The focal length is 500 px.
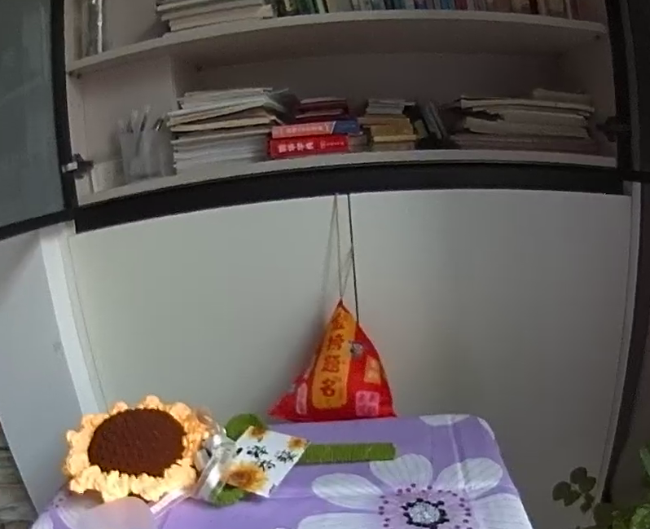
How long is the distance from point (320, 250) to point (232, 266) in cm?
15.5

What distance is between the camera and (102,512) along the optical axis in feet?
1.248

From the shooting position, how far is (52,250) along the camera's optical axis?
0.842 m

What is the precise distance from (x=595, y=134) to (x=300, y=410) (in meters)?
0.789

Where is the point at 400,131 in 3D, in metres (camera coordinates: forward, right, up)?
(0.900, 0.133, 0.249)

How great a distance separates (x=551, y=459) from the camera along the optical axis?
0.925m

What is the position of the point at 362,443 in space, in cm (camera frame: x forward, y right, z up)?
(60.2, 4.7, -22.3)

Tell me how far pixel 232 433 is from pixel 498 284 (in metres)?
0.527

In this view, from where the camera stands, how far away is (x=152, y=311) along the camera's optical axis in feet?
2.937

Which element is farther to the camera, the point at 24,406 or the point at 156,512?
the point at 24,406

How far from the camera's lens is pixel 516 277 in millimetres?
857

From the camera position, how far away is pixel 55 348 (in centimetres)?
84.6

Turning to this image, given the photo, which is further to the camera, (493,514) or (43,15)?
(43,15)

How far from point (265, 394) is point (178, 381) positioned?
0.173m

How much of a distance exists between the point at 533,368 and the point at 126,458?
2.400ft

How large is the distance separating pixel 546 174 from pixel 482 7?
15.20 inches

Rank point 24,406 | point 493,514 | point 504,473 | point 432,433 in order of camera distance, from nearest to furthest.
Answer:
point 493,514 → point 504,473 → point 432,433 → point 24,406

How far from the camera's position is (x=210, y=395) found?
921mm

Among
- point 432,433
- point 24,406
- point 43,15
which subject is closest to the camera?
point 432,433

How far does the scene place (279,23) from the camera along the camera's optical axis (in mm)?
837

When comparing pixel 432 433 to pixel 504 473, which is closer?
pixel 504 473

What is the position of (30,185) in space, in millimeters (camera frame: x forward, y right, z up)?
(827, -546, 181)

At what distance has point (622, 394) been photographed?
89.0 cm
